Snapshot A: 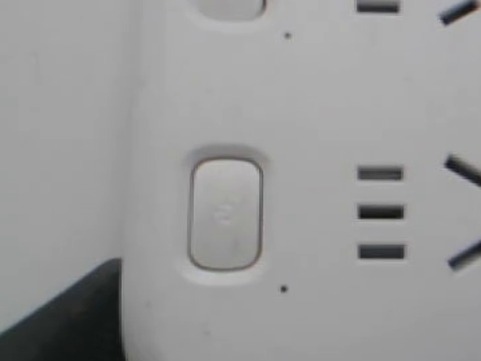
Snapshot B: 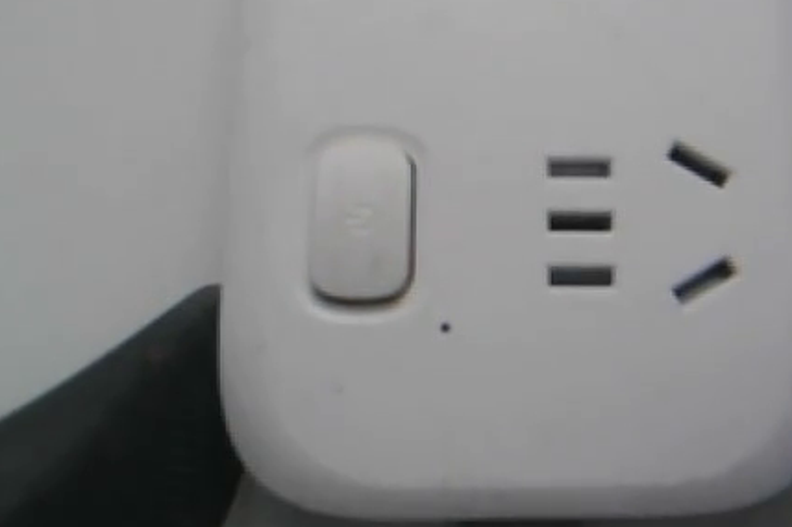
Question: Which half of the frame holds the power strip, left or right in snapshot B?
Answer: right

